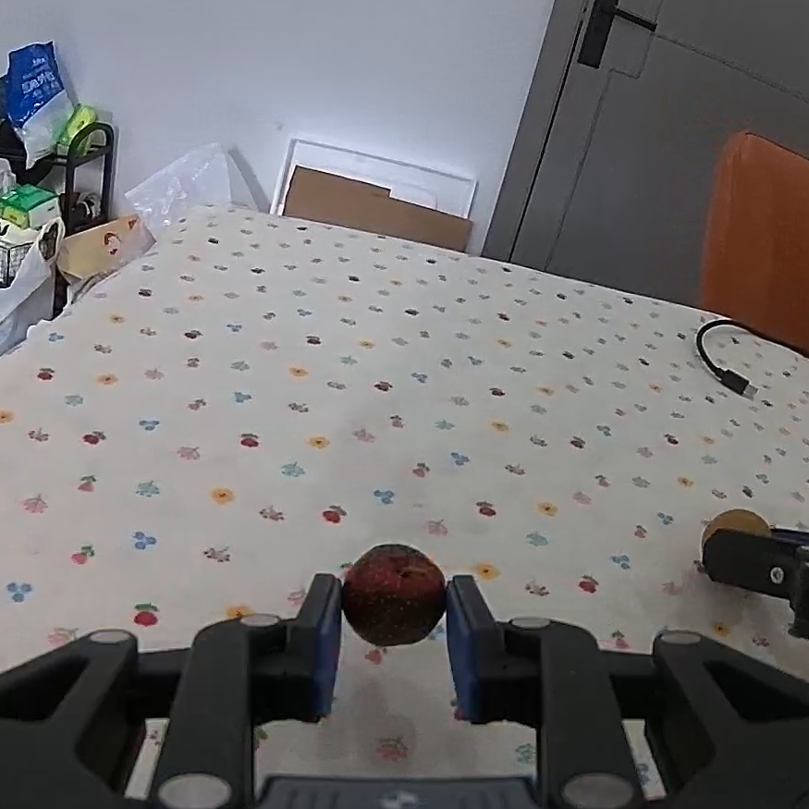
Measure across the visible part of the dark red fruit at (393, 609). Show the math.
True span ≈ 2.4 cm
Edge pixels: (393, 544), (393, 645)
Span in the image = 645 − 544 = 101 px
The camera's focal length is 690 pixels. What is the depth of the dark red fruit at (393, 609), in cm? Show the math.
Distance from the camera = focal length × true span / span in the image = 690 × 2.4 / 101 = 16.4 cm
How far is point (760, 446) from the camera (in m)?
0.340
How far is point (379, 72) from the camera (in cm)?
147.5
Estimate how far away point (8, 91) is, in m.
1.299
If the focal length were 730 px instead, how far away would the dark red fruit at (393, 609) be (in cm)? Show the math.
Distance from the camera = focal length × true span / span in the image = 730 × 2.4 / 101 = 17.3 cm
